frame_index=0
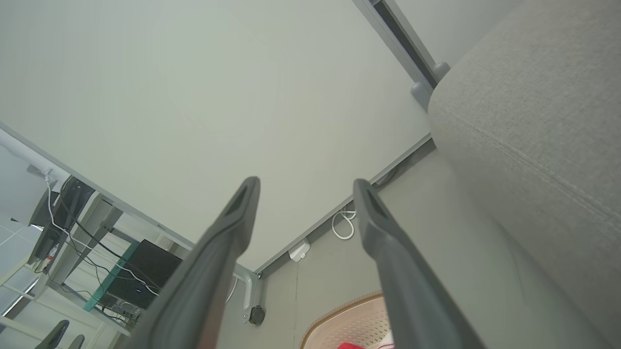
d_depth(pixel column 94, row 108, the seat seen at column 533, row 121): 451 millimeters
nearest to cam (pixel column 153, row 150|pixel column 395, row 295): pixel column 395, row 295
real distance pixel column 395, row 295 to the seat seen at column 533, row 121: 263 millimeters
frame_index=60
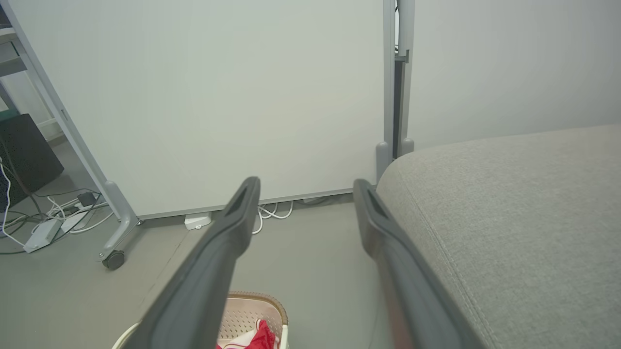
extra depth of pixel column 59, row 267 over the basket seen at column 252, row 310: 353 millimeters
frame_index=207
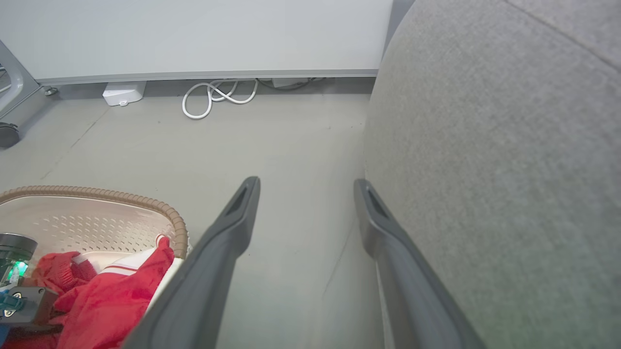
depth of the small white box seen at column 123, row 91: 626 millimeters
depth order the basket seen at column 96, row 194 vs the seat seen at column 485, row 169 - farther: the basket
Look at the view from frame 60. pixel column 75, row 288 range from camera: 730 millimeters
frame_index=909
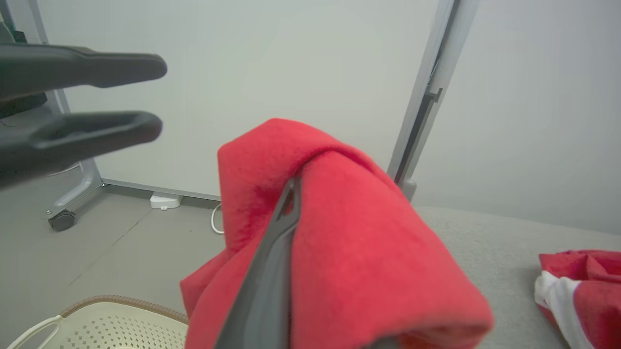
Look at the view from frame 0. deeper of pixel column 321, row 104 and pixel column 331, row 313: pixel column 321, row 104
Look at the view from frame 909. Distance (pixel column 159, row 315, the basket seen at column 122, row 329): 119 millimeters
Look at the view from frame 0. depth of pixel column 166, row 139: 727 millimeters
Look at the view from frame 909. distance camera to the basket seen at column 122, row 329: 427 millimeters
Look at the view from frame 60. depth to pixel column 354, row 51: 626 millimeters
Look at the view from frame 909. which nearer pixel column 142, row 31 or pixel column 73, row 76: pixel column 73, row 76
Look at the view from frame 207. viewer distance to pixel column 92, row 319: 230 millimeters
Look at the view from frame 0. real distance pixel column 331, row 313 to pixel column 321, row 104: 536 millimeters
